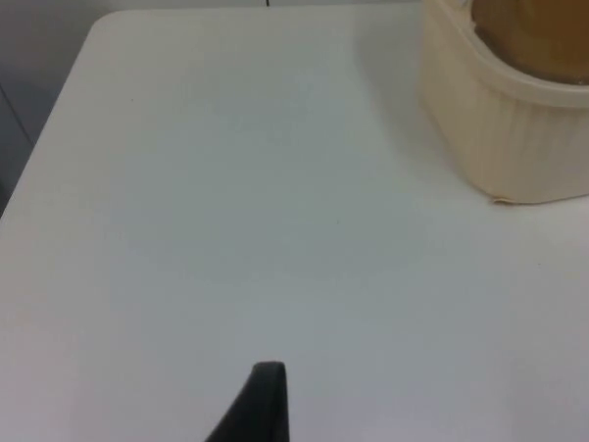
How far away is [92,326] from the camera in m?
0.450

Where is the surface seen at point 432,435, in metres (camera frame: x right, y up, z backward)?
(0.088, -0.136, -0.380)

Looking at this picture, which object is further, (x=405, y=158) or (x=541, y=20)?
(x=405, y=158)

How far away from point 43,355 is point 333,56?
1.420 ft

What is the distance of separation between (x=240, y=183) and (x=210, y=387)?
20.1 cm

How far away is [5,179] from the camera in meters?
1.043

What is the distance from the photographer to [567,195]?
20.09 inches

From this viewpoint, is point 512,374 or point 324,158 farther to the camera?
point 324,158

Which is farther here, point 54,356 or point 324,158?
point 324,158

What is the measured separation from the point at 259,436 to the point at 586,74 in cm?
41.8

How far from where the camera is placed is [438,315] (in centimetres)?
44.1

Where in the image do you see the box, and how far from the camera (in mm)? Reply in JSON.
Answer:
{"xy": [514, 136], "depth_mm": 463}

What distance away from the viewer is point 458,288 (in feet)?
1.499

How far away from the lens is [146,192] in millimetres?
545

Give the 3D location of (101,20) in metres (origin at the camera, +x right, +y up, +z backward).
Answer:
(-0.238, 0.248, -0.758)

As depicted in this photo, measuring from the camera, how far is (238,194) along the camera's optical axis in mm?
538

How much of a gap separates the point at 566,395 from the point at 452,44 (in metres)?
0.278

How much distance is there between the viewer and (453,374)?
408mm
